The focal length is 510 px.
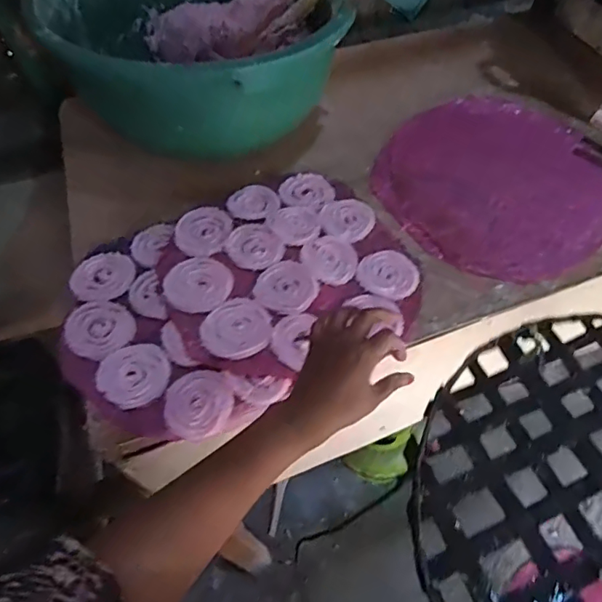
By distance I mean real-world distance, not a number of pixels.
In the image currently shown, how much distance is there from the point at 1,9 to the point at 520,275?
0.916 m

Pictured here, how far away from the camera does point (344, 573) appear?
1300 millimetres

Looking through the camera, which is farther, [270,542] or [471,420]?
[270,542]

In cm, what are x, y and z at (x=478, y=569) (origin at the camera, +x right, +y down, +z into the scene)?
(12.7, 19.1, 35.5)

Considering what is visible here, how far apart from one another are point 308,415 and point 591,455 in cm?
23.9

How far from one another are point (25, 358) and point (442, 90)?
0.958 meters

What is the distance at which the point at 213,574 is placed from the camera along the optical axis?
4.289 feet

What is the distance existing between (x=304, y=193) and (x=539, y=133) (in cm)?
40.8

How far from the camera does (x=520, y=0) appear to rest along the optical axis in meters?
1.237

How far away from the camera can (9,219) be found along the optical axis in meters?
1.120

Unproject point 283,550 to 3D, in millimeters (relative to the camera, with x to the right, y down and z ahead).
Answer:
(-41, 656, 1371)

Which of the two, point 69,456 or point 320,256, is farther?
point 69,456

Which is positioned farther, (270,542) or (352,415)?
(270,542)

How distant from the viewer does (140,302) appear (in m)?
0.654

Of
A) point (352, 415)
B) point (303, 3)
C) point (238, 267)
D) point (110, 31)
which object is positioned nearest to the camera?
point (352, 415)

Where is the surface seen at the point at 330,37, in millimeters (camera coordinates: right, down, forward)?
(40, -343, 654)

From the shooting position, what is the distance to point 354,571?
1294 mm

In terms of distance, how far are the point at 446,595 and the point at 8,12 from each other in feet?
3.402

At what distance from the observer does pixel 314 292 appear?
25.08 inches

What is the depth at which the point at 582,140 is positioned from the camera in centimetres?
78.3

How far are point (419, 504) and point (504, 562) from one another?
0.232 feet

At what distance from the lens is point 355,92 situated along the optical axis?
0.897 m

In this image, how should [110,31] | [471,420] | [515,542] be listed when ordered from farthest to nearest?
[110,31] > [471,420] > [515,542]
